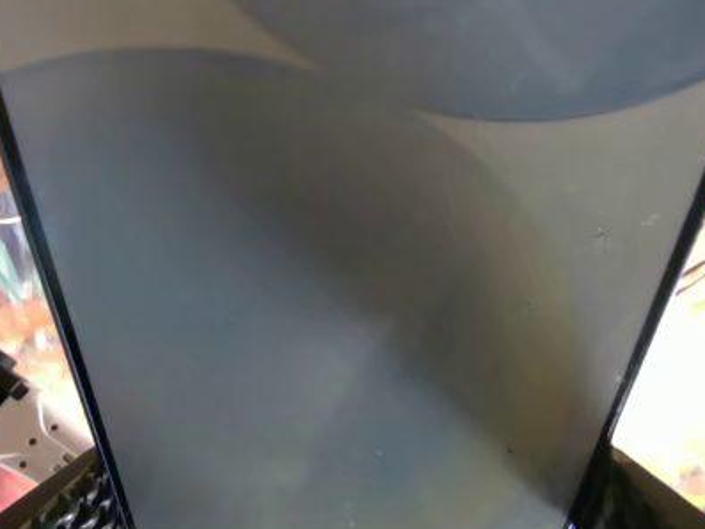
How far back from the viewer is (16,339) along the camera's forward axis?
118.2cm

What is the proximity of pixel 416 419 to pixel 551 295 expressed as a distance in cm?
2.4

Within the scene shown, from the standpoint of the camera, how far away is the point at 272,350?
7.2 cm

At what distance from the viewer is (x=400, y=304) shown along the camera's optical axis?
0.228 ft

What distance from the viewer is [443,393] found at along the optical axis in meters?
0.08

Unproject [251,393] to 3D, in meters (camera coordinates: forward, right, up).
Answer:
(0.075, -0.013, -0.017)

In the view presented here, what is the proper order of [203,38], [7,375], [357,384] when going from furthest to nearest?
1. [7,375]
2. [357,384]
3. [203,38]

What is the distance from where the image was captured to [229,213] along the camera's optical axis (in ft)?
0.21

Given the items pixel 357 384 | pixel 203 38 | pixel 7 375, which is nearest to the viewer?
pixel 203 38

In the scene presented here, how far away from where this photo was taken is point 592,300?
0.232ft

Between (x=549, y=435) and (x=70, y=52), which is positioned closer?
(x=70, y=52)

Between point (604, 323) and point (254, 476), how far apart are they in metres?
0.05

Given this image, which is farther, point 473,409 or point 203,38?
point 473,409

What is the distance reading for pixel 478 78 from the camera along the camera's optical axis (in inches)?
2.27

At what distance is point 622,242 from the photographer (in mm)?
67

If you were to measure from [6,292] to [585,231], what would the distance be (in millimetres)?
1276

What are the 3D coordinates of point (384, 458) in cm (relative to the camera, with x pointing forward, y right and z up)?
(8.2, 0.4, -2.8)

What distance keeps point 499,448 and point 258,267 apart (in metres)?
0.04

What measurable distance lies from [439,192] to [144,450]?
54 mm

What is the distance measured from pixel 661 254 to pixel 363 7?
0.04m

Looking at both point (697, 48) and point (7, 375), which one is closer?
point (697, 48)

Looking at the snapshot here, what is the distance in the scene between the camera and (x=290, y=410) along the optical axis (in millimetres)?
77

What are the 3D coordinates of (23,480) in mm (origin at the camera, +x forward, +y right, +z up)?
(413, -244, -160)
